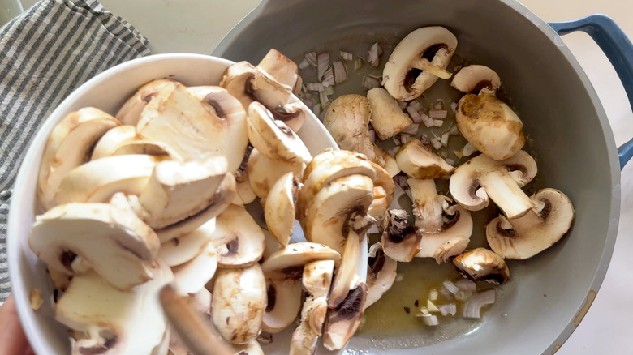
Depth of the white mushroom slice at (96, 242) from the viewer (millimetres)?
Along the camera's viewing axis, the white mushroom slice at (96, 242) is 297 millimeters out.
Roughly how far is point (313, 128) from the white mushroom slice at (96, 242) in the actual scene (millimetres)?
The 3D distance between point (313, 128) and the white mushroom slice at (96, 242) comes to 155 millimeters.
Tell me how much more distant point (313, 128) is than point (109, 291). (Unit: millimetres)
Point (313, 128) sits deeper in the scene than point (109, 291), by 90 millimeters.
